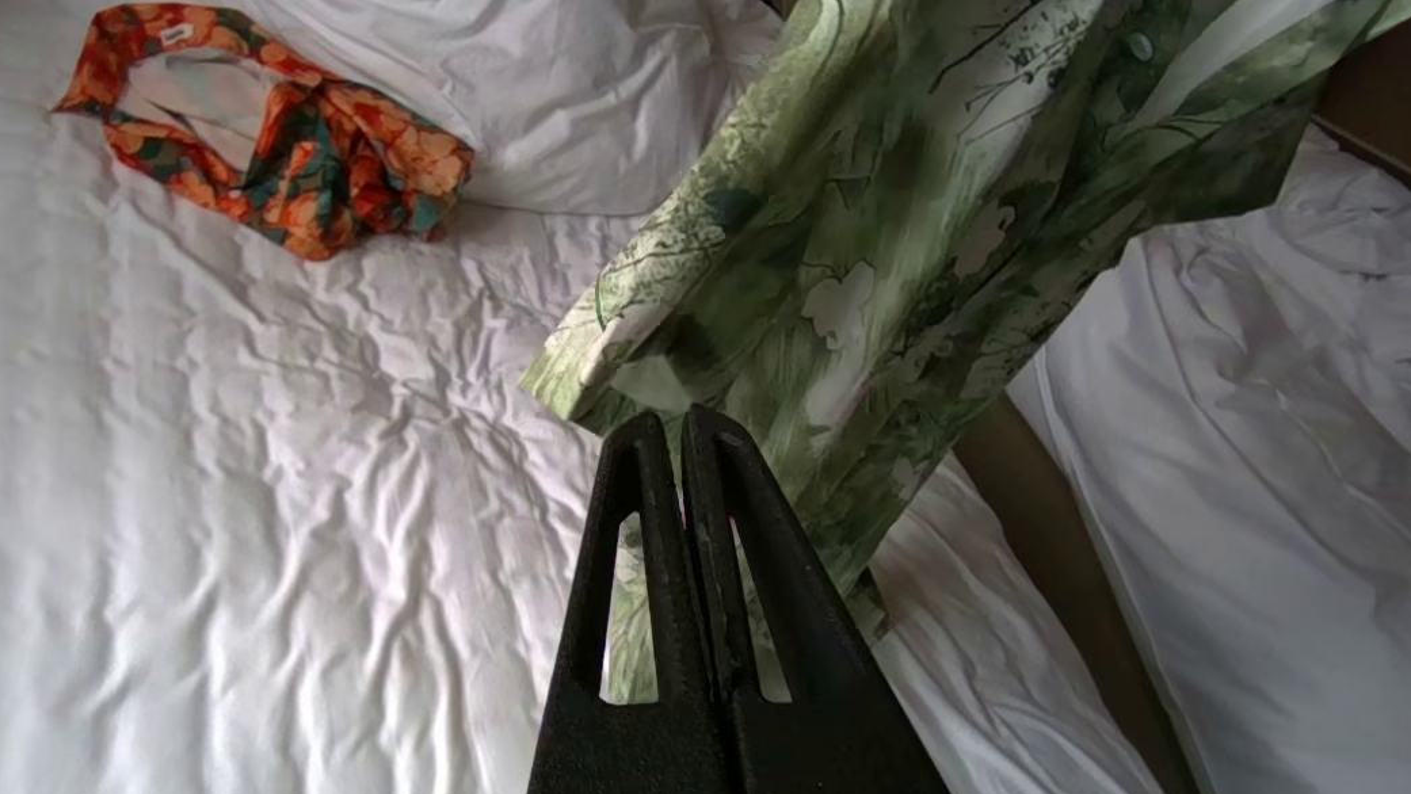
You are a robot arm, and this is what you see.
**Question:** Before the grasp: does the small orange-and-teal garment at x=351, y=172 fit within a 3.4 inches grip aperture? Answer in JSON.
**Answer:** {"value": false}

**Question:** length the small orange-and-teal garment at x=351, y=172 please
Report lengths in inches. Answer in JSON.
**Answer:** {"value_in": 17.9}

**Question:** how far is the small orange-and-teal garment at x=351, y=172 from the white pillow at x=568, y=71 in real life
Report lengths in inches. Answer in JSON.
**Answer:** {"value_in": 11.8}

**Question:** At what distance from the camera does the white pillow at x=568, y=71 appear in inches? Answer in JSON.
**Answer:** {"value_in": 41.5}

